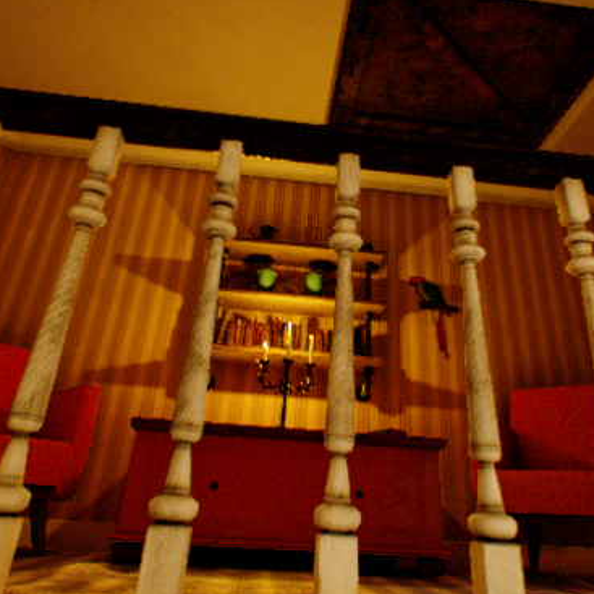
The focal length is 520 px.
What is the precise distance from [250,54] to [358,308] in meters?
2.06

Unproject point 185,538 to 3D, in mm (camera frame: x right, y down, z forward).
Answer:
(-216, 464, 1088)

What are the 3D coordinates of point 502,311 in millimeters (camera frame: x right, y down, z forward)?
(1762, 108, 4385)

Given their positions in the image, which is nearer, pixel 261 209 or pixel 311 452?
pixel 311 452

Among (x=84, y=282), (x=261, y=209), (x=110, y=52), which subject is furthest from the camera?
(x=261, y=209)

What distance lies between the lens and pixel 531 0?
9.90 ft

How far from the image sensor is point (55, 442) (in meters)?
2.86

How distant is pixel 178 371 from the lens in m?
4.02

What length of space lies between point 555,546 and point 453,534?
73 centimetres

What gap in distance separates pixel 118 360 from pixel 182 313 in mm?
566

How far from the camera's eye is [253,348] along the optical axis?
3.74 meters

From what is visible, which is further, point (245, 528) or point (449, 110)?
point (449, 110)

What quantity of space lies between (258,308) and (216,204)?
9.16ft

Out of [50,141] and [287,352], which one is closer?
[287,352]

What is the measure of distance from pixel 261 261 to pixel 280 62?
5.23ft

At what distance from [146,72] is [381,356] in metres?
2.88

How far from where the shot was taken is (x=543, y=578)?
9.04 feet

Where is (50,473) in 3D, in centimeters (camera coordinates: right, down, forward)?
(-123, 87, 279)

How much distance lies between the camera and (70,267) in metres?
1.29

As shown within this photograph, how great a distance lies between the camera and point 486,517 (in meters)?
1.14

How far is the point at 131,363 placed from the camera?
4.02 m

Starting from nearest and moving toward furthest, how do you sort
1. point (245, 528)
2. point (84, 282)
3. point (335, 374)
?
point (335, 374)
point (245, 528)
point (84, 282)

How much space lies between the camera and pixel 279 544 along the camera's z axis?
264 centimetres
